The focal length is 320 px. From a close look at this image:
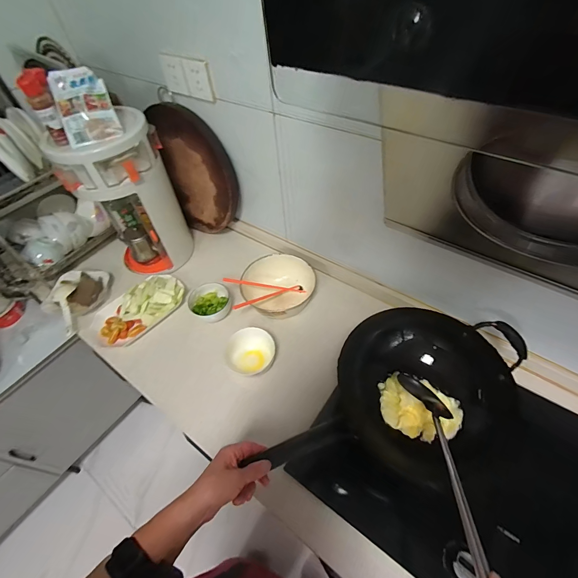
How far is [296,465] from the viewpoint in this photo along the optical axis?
0.793 metres

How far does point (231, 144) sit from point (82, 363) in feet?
2.722

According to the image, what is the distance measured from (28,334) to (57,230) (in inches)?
12.62

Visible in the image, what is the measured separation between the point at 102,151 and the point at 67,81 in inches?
6.04

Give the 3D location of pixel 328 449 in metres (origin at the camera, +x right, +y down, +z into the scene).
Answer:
(0.099, 0.405, 0.816)

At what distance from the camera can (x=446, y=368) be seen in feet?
2.166

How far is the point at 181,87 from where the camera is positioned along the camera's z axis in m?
0.812

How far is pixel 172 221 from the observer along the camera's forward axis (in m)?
0.984

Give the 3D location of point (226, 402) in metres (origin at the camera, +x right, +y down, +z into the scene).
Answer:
(-0.151, 0.272, 0.773)

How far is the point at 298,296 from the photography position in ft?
3.091

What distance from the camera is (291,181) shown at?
0.837 meters

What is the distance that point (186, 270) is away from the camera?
40.18 inches

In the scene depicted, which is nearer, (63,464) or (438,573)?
(438,573)

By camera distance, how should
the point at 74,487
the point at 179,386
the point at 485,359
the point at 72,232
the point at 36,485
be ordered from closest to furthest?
1. the point at 485,359
2. the point at 179,386
3. the point at 72,232
4. the point at 36,485
5. the point at 74,487

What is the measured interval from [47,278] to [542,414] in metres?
1.292

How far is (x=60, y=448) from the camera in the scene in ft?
3.598

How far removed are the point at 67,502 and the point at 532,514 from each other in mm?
1494

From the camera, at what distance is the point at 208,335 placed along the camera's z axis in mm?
848

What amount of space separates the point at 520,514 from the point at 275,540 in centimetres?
91.7

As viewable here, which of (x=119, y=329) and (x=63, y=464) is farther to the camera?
(x=63, y=464)

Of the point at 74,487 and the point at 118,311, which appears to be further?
the point at 74,487

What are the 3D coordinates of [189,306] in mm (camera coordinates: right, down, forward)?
(-272, 49, 879)

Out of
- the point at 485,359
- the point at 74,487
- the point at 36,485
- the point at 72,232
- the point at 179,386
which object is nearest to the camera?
the point at 485,359
